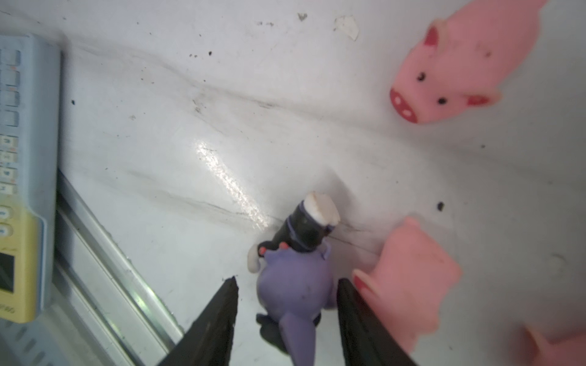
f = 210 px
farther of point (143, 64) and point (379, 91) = point (143, 64)
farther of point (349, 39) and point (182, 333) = point (182, 333)
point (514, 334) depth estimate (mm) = 95
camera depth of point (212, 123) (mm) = 114
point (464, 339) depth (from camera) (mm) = 99
